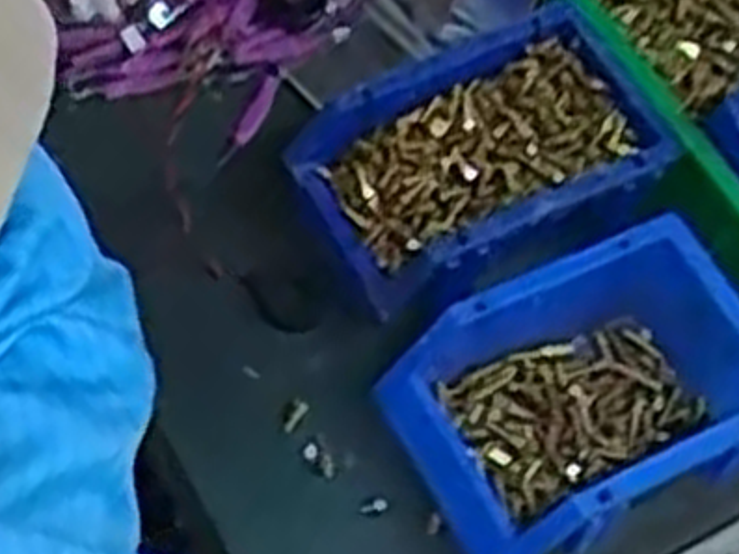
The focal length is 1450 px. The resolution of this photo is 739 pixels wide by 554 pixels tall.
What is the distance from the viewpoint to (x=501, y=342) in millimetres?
685

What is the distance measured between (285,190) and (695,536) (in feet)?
0.84

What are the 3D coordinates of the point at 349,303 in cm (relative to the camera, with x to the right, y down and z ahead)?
(-1.0, 1.3, 69.0)

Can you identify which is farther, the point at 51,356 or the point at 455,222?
the point at 455,222

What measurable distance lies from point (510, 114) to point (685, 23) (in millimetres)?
139

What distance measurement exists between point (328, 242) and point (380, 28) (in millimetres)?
150

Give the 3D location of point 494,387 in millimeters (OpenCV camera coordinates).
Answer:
(58, 52, 686)

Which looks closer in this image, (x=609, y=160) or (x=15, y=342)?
(x=15, y=342)

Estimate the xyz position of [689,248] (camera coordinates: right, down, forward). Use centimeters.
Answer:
(14.5, -1.3, 66.9)

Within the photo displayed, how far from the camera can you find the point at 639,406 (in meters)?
0.69

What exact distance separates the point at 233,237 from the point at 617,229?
19.0 centimetres

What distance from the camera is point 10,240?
0.30 m

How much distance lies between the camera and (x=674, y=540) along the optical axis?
70.2 cm

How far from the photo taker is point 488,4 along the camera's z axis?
2.602ft

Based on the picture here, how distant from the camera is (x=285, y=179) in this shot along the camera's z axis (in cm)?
71.9

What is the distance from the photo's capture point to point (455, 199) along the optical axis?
0.70 metres

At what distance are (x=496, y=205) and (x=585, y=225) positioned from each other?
0.05m

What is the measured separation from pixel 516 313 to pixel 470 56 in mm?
153

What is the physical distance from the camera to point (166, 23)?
2.595 ft

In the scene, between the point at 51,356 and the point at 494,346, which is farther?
the point at 494,346

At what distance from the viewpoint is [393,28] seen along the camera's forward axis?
2.573 feet
